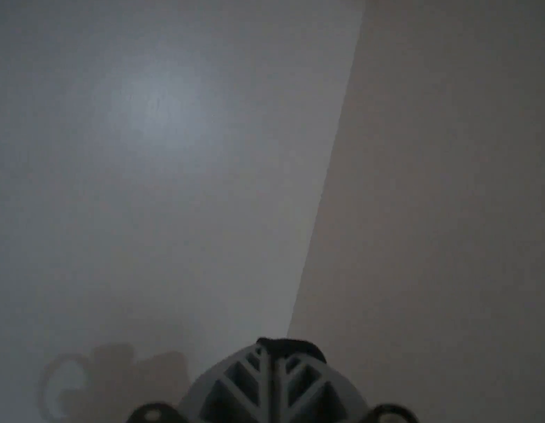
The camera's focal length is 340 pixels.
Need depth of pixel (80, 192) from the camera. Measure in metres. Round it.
0.31m.
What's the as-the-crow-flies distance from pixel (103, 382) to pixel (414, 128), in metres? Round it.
0.38m.
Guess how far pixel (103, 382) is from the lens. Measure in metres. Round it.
0.32m.
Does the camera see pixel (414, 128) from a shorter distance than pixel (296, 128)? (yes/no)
Yes.
